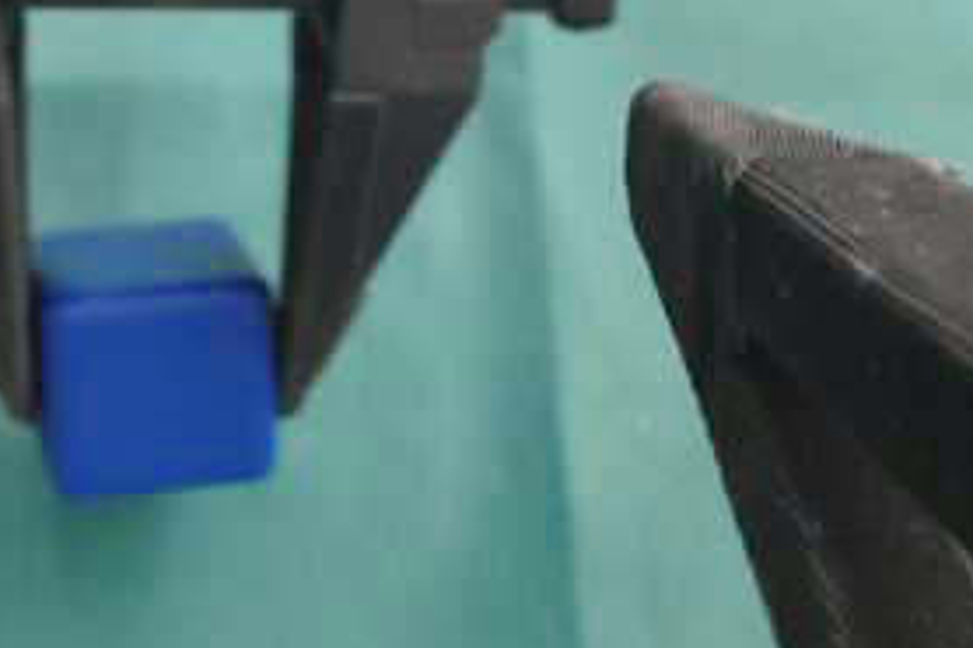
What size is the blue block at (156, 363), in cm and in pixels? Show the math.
Real size ≈ 4.6 cm
Opposite edges: (149, 224), (164, 490)
Apparent size = √((164 − 149)² + (490 − 224)²) = 266 px
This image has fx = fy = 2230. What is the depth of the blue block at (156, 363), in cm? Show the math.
Distance = focal length × real size ÷ apparent size = 2230 × 4.6 ÷ 266 = 38.6 cm
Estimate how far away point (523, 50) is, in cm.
48.4
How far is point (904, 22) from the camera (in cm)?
49.4
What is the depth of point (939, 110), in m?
0.48
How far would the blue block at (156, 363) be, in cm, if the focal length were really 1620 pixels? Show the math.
Distance = focal length × real size ÷ apparent size = 1620 × 4.6 ÷ 266 = 28.0 cm
